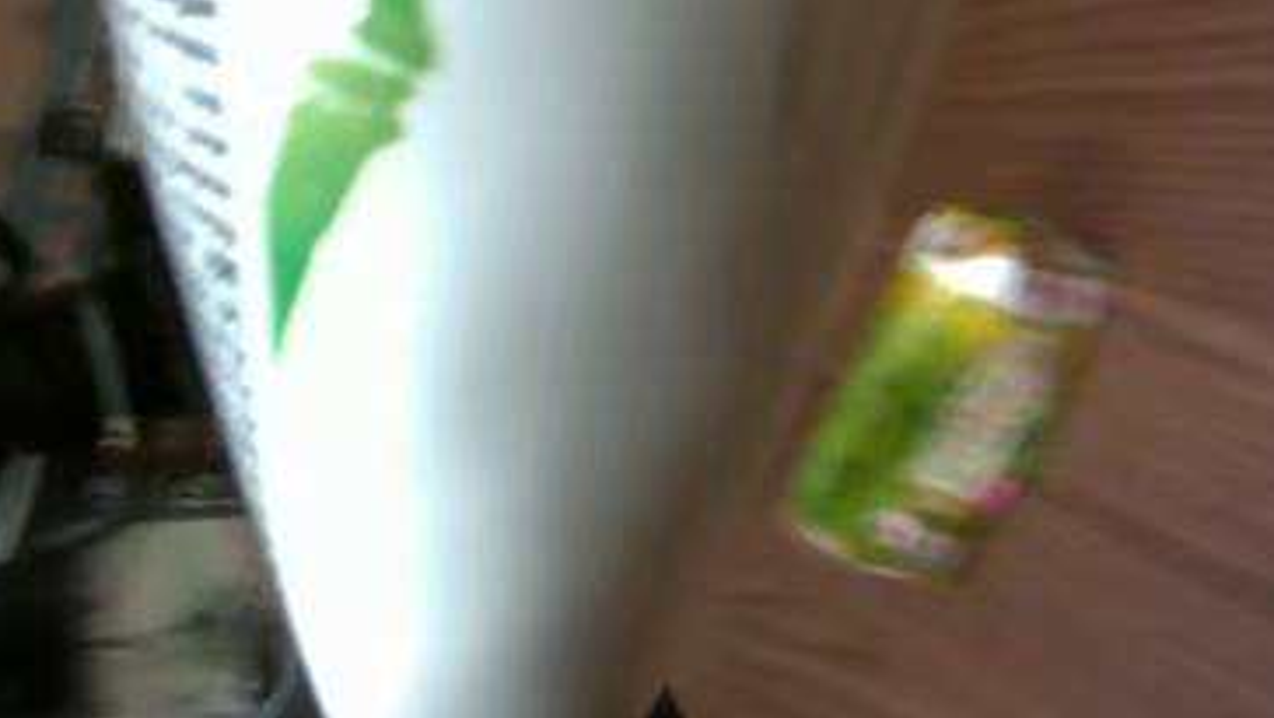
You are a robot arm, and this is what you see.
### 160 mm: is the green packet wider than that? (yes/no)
no

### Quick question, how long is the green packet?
133 mm

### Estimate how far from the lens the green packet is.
393 mm

